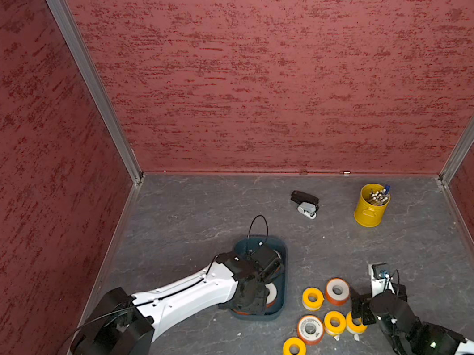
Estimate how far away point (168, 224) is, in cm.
109.0
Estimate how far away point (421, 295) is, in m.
0.936
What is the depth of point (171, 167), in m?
1.255
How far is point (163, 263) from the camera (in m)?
0.997
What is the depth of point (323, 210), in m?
1.129
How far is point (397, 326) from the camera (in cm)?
60.7
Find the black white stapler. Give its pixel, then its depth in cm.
(307, 206), 110.2 cm
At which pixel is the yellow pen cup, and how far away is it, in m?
(374, 198), 0.942 m
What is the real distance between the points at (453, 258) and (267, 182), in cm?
67.0
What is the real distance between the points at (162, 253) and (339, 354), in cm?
59.8
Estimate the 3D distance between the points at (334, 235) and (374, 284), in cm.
35.8
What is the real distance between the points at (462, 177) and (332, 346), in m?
0.784
